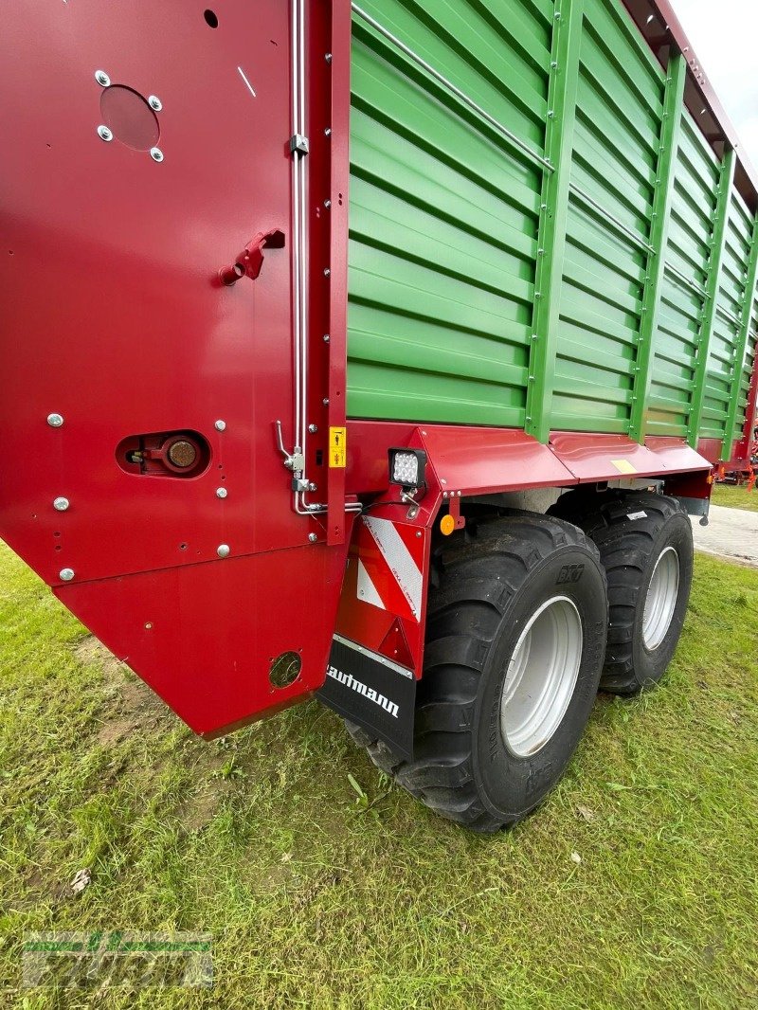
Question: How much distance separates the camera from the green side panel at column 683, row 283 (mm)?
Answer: 3532

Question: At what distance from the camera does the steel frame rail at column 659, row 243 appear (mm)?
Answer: 3062

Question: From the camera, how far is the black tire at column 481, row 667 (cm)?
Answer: 190.5

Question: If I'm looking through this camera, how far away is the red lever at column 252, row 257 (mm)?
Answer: 1465

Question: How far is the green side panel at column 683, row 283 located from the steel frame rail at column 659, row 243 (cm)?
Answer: 60.3

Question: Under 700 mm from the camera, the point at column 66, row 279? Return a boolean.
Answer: false

